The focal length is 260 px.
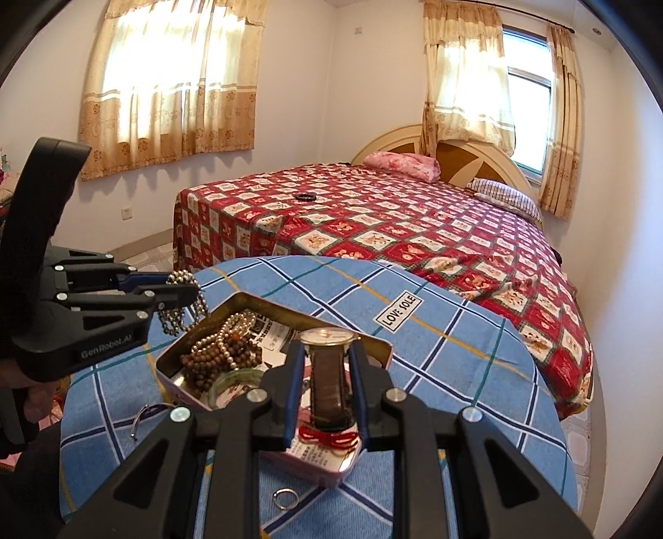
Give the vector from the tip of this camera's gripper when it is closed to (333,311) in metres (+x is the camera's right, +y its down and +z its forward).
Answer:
(0.013, 0.002, 0.219)

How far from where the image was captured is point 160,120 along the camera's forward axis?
123.1cm

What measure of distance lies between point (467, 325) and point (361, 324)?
0.538 ft

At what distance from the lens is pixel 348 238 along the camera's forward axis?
590 mm

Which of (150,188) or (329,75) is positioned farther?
(329,75)

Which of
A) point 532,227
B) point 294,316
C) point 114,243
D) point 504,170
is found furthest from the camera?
point 504,170

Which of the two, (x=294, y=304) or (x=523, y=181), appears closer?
(x=294, y=304)

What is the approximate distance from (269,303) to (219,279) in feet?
0.45

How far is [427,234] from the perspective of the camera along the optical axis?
67.2 cm

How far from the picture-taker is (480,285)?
448 mm

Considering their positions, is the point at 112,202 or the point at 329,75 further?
the point at 329,75

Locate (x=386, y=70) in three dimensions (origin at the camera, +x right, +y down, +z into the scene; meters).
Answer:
(0.626, -2.119, 1.815)

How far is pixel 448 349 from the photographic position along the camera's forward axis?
29.6 centimetres

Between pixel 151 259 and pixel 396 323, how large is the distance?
6.105 ft

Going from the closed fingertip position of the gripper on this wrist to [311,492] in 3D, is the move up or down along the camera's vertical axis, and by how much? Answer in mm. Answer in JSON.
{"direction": "down", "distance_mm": 135}

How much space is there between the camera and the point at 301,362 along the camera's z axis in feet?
0.33

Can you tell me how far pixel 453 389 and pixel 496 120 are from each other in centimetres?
230.7

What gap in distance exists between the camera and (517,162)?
1517 mm

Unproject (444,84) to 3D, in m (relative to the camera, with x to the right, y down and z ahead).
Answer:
(1.069, -1.753, 1.531)

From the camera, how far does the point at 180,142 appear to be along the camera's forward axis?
1.45m

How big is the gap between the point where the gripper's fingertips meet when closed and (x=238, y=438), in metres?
0.08

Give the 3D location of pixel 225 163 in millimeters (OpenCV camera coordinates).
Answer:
(-853, -1038, 1918)

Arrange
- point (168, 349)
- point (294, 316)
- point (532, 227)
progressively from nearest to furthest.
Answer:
point (168, 349) < point (294, 316) < point (532, 227)

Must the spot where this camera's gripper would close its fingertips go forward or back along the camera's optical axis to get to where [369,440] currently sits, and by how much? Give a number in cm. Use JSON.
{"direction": "back", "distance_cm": 6.7}

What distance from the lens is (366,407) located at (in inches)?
2.80

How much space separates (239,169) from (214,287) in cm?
207.1
